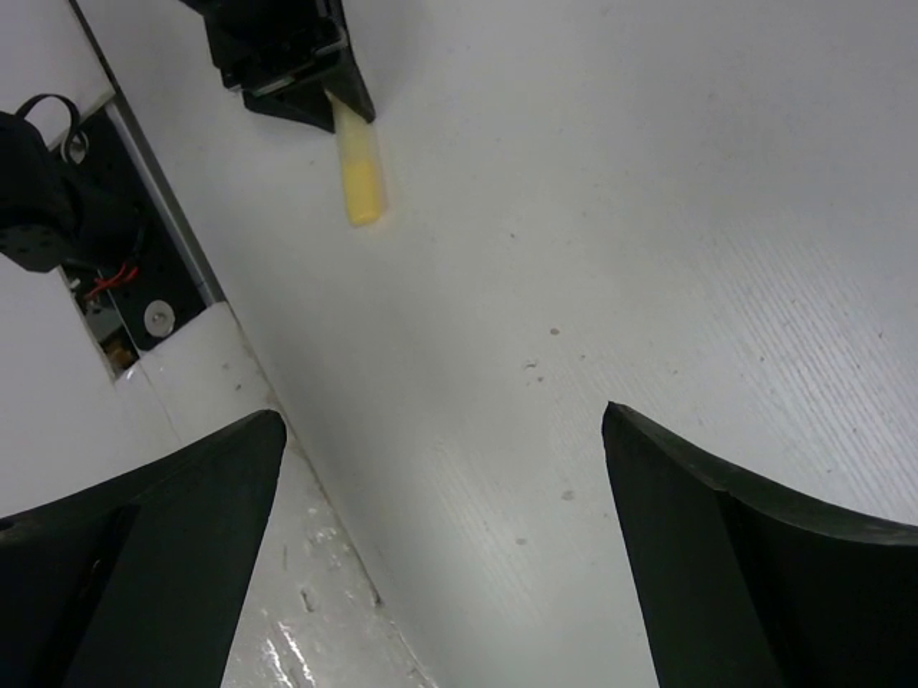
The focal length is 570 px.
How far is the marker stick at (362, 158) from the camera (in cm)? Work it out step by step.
True size ≈ 2.7 cm
Opposite edges: (341, 161), (378, 156)
Apparent size = √((378 − 341)² + (161 − 156)²) = 37 px
Depth = focal length × true size / apparent size = 570 × 2.7 / 37 = 41.6 cm
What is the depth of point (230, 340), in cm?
44.3
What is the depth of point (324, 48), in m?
0.31
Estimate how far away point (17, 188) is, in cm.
33.6
